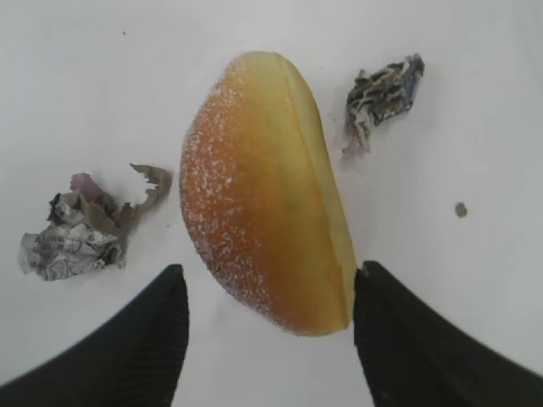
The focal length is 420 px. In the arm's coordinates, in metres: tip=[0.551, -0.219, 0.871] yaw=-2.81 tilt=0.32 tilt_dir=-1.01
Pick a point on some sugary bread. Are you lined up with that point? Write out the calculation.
Sugary bread: at (263, 187)
Where the gripper would land: (273, 251)
Offset right in the image ≈ -0.003 m
Offset up in the image ≈ 0.022 m
Image right, in the arm's axes = (cos(yaw), sin(yaw)) = (cos(-2.81), sin(-2.81)) = (-0.946, -0.326)
Image up, in the arm's axes = (-sin(yaw), cos(yaw)) = (0.326, -0.946)
Move = offset right × image right + offset up × image up = -0.003 × (-0.946, -0.326) + 0.022 × (0.326, -0.946) = (0.010, -0.020) m
Target = tip + move = (0.551, -0.219) + (0.010, -0.020) = (0.561, -0.239) m
Length of the move = √(0.010² + (-0.020)²) = 0.022 m
Lined up (within 0.02 m)? 0.022 ≥ 0.02, so no
